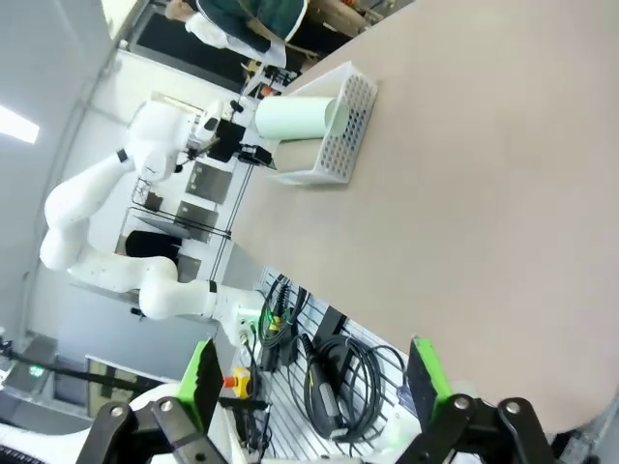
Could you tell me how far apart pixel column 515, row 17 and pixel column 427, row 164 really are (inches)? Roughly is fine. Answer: 9 inches
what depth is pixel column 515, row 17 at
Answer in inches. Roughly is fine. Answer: 13 inches
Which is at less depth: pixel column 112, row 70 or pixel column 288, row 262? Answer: Pixel column 288, row 262
